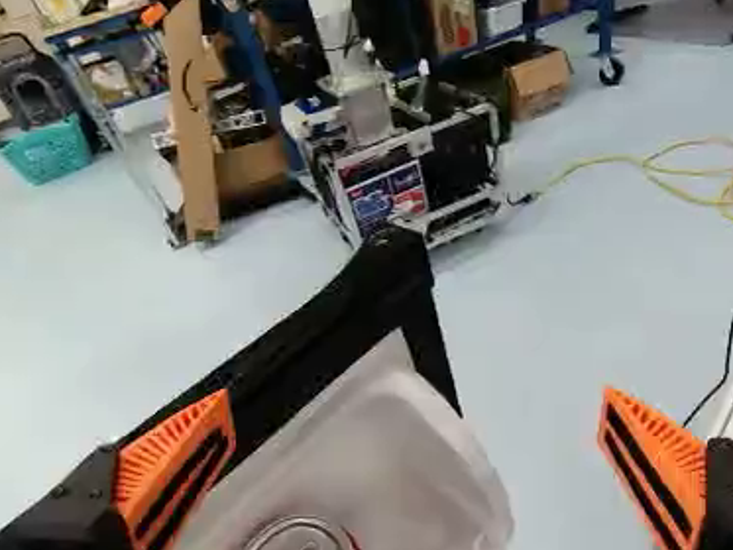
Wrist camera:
Estimate the camera's range to the spot at pixel <645, 91>.
(A) 3.23 m
(B) 2.29 m
Answer: (B)
What's nearer the camera in this picture, the spot at pixel <289, 266> or the spot at pixel <590, 262>?
(A) the spot at pixel <590, 262>
(B) the spot at pixel <289, 266>
Answer: (A)
Is the spot at pixel <69, 201> or the spot at pixel <488, 313> the nearer one?
(A) the spot at pixel <69, 201>
(B) the spot at pixel <488, 313>
Answer: (B)
Please report the distance between the lens and the spot at pixel <614, 189>.
(A) 0.52 m
(B) 1.68 m
(C) 0.76 m
(D) 1.13 m
Answer: (B)
From the camera's point of view, is the spot at pixel <329, 22> more than 0.6 m away?
(A) No
(B) Yes
Answer: (B)
